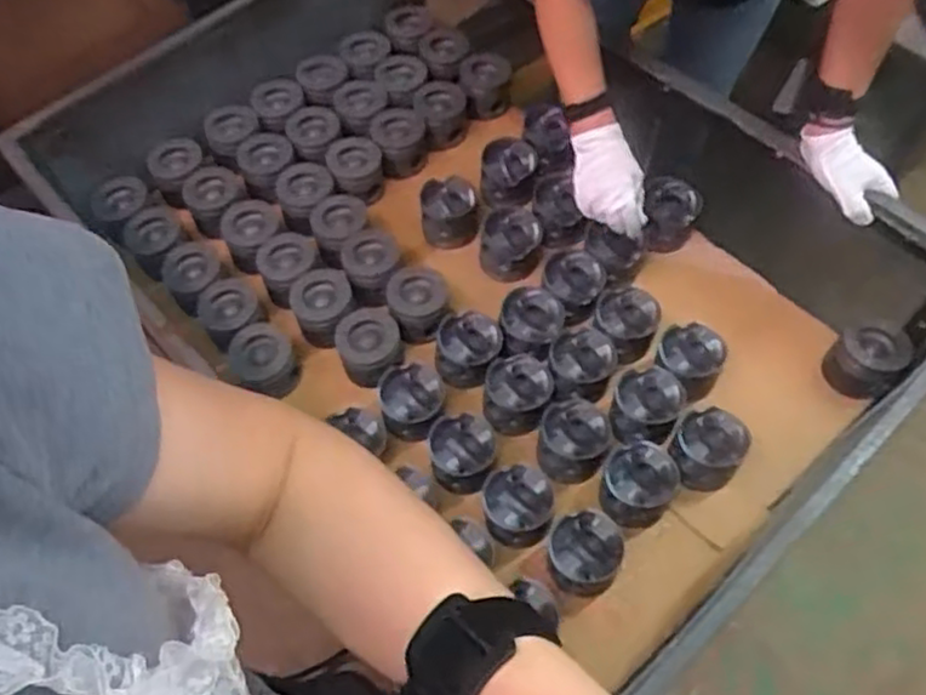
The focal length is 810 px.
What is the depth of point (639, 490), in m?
1.03
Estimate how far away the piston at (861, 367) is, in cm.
110.1
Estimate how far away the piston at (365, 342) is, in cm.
117.5
